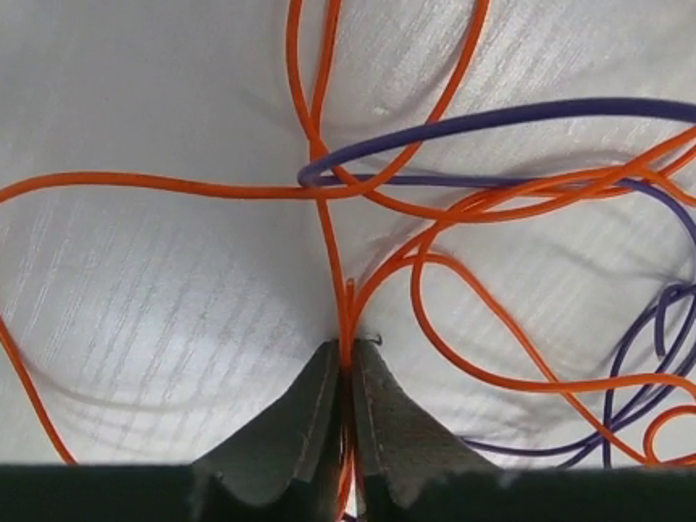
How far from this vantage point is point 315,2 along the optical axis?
0.351ft

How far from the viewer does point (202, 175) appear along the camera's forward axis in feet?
0.398

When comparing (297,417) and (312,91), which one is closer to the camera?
(297,417)

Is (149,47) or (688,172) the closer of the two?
(149,47)

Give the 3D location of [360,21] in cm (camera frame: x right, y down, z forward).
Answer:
(0.2, -4.1, 11.0)

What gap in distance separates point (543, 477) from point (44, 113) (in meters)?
0.108

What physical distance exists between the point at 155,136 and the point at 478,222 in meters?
0.066

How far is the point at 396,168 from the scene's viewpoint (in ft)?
0.402

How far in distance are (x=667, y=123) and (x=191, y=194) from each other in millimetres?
95

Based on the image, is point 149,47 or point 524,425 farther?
point 524,425

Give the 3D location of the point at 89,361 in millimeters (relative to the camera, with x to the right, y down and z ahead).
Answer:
(-58, 23, 142)

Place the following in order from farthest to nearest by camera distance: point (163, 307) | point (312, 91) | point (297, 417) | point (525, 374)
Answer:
point (525, 374), point (163, 307), point (312, 91), point (297, 417)

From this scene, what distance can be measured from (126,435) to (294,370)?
4.6cm

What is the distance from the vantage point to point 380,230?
5.20 inches

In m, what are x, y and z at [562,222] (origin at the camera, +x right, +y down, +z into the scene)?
(0.046, -0.008, 0.136)

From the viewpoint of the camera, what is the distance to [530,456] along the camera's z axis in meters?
0.177

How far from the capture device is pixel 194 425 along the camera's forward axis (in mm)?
157

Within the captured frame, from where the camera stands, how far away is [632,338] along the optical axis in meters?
0.157

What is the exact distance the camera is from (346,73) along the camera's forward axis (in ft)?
0.374

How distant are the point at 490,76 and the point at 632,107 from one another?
0.097 feet

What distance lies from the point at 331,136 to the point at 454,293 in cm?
4.7

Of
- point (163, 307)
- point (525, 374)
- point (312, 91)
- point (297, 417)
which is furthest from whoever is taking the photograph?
point (525, 374)

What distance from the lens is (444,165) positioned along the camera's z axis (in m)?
0.126
